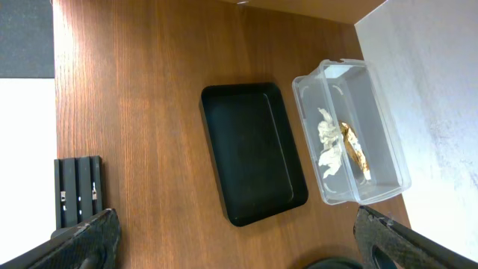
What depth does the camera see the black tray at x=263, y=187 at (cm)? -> ~51.6 cm
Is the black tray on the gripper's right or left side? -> right
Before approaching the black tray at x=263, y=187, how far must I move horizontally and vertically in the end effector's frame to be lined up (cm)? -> 4.9 cm right, 25.5 cm down
